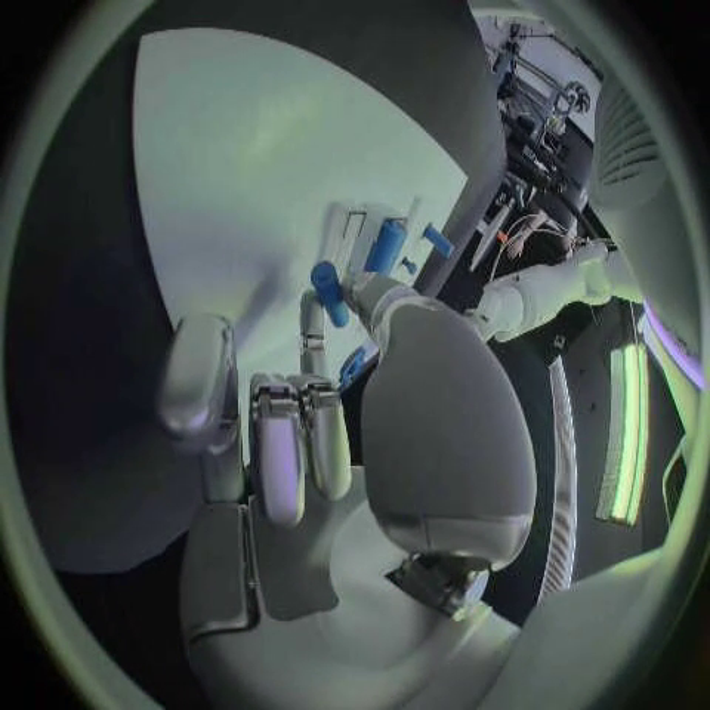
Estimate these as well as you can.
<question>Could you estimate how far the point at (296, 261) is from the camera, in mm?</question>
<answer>134 mm</answer>
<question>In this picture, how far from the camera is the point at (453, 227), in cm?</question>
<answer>36.2 cm</answer>
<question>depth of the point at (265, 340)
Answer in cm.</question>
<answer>16.1 cm</answer>
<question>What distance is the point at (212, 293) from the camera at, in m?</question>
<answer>0.097 m</answer>
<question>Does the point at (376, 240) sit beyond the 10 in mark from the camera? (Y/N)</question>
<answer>N</answer>
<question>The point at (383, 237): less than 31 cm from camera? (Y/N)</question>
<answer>Y</answer>
